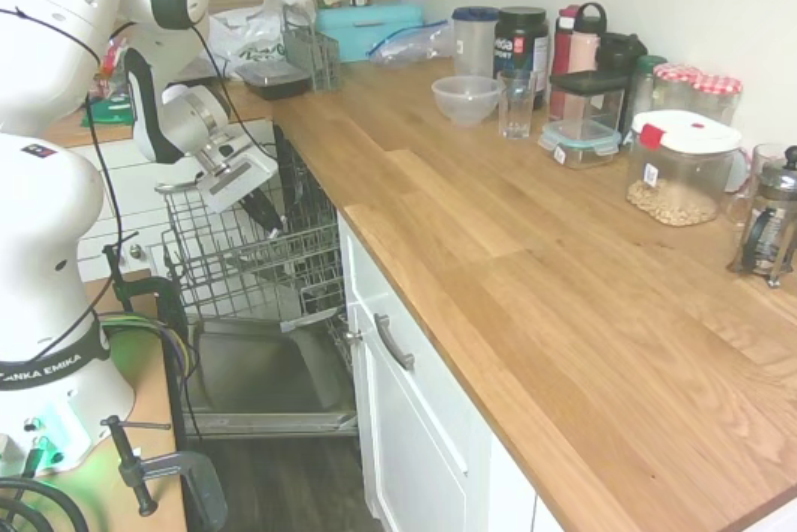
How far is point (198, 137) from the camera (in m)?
1.10
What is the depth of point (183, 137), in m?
1.08
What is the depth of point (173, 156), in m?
1.08
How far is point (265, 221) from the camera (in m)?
1.26
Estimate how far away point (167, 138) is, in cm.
105.8
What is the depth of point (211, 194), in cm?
126.0
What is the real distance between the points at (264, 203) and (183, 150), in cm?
20.9
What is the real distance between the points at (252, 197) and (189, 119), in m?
0.22
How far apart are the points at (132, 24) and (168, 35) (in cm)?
5.0
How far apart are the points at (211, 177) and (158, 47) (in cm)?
37.3
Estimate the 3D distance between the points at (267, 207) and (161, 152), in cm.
25.6
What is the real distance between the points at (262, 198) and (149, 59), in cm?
39.5
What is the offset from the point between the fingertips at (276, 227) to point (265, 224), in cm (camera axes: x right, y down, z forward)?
-1.9, -0.7, -1.1
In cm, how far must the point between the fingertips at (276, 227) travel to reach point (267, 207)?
4.8
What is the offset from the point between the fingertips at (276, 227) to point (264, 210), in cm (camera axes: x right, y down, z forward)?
-1.8, -3.5, -2.8
